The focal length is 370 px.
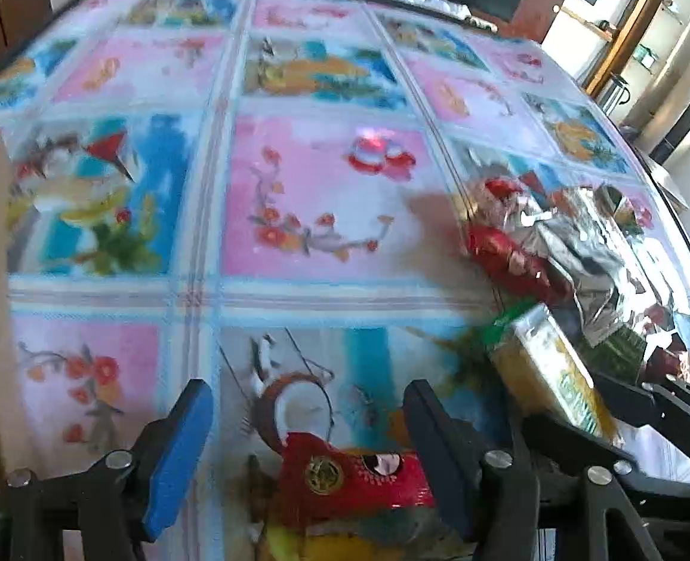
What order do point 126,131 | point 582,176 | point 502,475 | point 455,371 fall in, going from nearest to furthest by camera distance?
point 502,475 < point 455,371 < point 126,131 < point 582,176

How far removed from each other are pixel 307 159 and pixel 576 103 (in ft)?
1.37

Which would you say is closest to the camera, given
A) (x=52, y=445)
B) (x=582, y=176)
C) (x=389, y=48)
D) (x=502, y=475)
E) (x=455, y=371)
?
(x=502, y=475)

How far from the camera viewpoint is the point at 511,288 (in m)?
0.18

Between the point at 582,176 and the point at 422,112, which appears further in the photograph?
the point at 582,176

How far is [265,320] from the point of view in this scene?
0.482ft

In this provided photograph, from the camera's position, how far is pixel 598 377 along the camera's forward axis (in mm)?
149

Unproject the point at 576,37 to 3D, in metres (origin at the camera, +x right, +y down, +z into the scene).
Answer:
(1.364, -1.372, 1.434)

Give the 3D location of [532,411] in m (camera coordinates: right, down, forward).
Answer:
(0.080, 0.054, 0.133)

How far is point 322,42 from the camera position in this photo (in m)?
0.30

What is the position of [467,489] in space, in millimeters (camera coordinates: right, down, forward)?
(27, 44, 66)

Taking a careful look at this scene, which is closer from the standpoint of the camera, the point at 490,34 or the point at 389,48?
the point at 389,48

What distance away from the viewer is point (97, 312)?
129mm

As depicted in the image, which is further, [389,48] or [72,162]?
[389,48]

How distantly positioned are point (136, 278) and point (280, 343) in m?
0.07

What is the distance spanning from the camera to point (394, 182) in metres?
0.21

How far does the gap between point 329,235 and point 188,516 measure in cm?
13.8

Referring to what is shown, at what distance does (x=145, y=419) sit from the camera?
115mm

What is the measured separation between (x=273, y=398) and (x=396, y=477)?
0.178 feet

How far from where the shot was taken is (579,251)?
7.13 inches

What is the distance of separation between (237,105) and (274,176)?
0.07 m

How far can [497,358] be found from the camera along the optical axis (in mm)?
142

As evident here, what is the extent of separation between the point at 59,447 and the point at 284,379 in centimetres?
9.7
